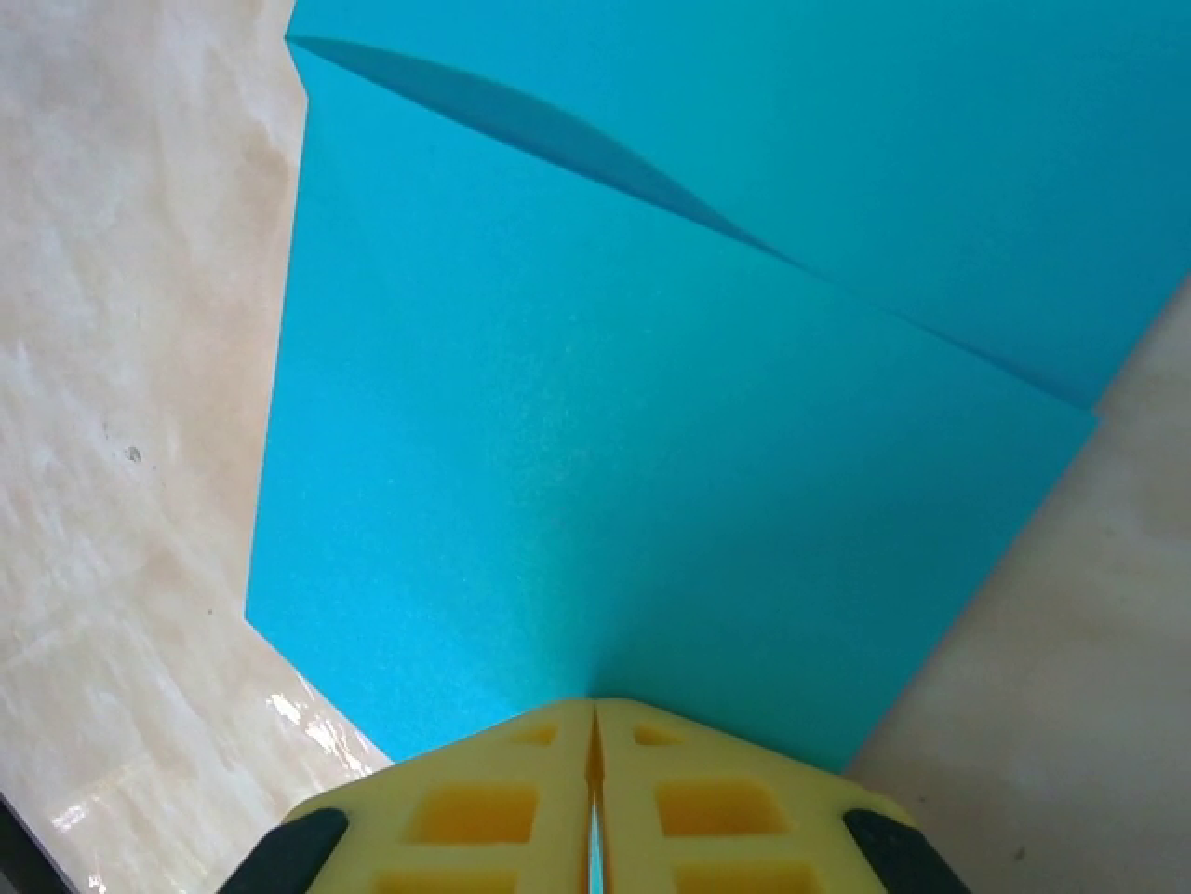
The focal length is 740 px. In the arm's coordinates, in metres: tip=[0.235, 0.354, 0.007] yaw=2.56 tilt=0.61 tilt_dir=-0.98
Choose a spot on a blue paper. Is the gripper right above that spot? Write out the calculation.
Blue paper: pixel (598, 451)
Where the gripper would land: (601, 731)
Offset right in the picture ≈ 0.001 m
Offset up in the picture ≈ 0.037 m
Picture right, in the arm's axes = (cos(yaw), sin(yaw)) = (cos(2.56), sin(2.56)) = (-0.836, 0.549)
Picture up, in the arm's axes = (-sin(yaw), cos(yaw)) = (-0.549, -0.836)
Move = offset right · picture right + offset up · picture up = 0.001 · (-0.836, 0.549) + 0.037 · (-0.549, -0.836) = (-0.021, -0.030) m
Goal = tip + move = (0.235, 0.354) + (-0.021, -0.030) = (0.214, 0.324) m
Length of the move = √((-0.021)² + (-0.030)²) = 0.037 m
Lined up (within 0.02 m)? 0.037 ≥ 0.02, so no
